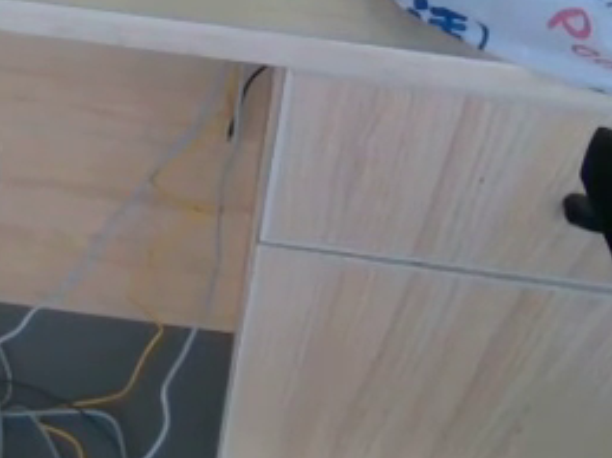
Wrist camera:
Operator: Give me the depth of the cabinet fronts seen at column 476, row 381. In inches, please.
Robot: Around 22.8 inches.
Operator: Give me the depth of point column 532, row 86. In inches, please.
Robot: Around 15.0 inches.
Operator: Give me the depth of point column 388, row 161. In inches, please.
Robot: Around 16.8 inches.
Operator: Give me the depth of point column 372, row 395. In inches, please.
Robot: Around 23.7 inches.
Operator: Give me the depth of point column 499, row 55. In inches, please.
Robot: Around 14.5 inches.
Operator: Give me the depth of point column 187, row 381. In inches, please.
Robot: Around 51.3 inches.
